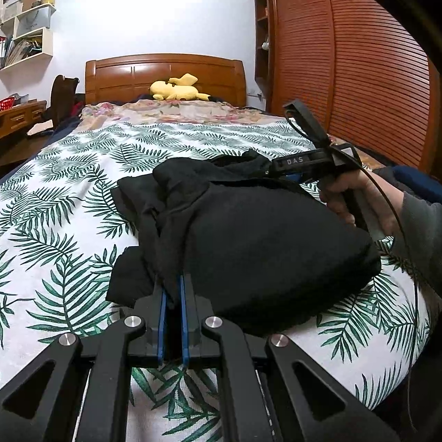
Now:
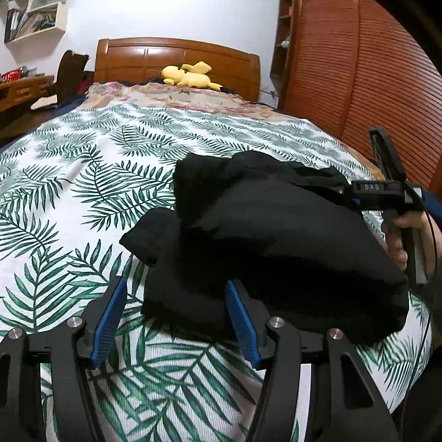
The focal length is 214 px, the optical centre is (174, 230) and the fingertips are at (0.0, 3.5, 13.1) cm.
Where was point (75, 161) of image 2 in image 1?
[82, 181]
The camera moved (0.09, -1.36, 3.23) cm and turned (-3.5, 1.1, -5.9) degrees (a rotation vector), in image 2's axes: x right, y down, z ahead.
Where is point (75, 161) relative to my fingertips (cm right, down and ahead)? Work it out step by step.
Same point in image 1: (82, 181)
Lens distortion: too large to triangulate
Depth ≈ 29.7 cm
Right of the camera ≈ -15.5 cm
Down from the camera ≈ -10.7 cm
Offset = (right, down, depth) - fingertips = (-15.5, -10.7, 29.7) - (0.0, 3.5, 13.1) = (-15.5, -14.2, 16.6) cm
Between the fingers? no
